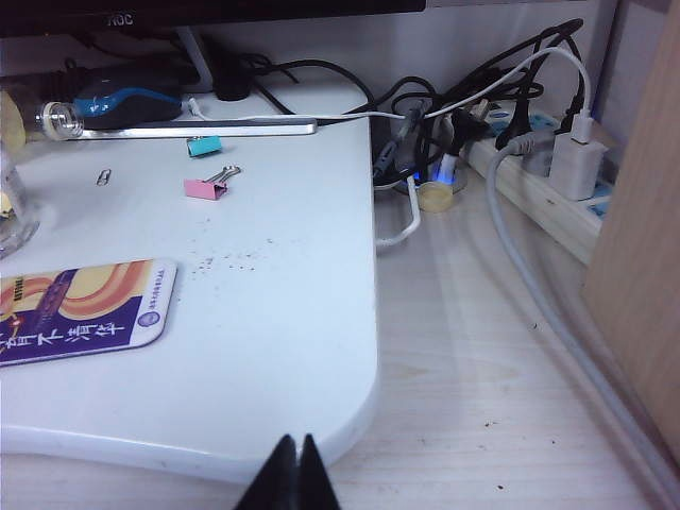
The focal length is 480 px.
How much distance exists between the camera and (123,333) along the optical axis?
235 mm

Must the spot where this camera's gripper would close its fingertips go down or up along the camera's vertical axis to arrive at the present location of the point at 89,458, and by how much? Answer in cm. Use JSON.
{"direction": "down", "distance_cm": 4.6}

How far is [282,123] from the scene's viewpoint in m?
0.45

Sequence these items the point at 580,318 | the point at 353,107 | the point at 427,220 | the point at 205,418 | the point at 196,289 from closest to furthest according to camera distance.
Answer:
the point at 205,418 < the point at 196,289 < the point at 580,318 < the point at 427,220 < the point at 353,107

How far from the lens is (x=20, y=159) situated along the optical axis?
42.0cm

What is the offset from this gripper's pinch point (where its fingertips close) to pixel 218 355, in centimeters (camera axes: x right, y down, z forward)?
(-5.1, 1.1, 13.1)

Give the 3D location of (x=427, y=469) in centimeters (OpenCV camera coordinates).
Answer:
(4.0, 10.6, 24.0)

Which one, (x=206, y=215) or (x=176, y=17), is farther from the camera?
(x=176, y=17)

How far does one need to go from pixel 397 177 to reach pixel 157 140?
0.729 ft

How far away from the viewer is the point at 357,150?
405 mm

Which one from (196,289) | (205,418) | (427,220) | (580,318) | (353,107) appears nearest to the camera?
(205,418)

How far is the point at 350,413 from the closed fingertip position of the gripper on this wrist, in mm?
106

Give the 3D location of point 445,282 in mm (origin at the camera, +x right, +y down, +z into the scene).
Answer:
(73, 21, 354)

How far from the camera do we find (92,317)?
0.803ft

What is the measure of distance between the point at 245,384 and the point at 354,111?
332mm

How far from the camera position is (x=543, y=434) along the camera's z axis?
252 mm

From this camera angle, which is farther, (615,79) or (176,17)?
(615,79)

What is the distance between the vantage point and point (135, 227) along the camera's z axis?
1.047 ft

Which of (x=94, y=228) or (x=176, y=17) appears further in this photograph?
(x=176, y=17)

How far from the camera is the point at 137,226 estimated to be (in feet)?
1.05

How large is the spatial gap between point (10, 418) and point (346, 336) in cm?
14.7

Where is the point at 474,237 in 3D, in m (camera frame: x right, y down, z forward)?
(0.106, -0.013, 0.399)

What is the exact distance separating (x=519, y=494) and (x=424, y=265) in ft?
0.59

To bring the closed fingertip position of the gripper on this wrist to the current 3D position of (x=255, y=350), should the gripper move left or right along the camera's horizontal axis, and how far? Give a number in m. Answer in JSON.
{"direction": "left", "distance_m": 0.034}

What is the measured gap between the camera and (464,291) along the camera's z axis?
0.34m

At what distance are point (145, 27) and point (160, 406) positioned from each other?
1.220 ft

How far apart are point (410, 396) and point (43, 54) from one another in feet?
1.83
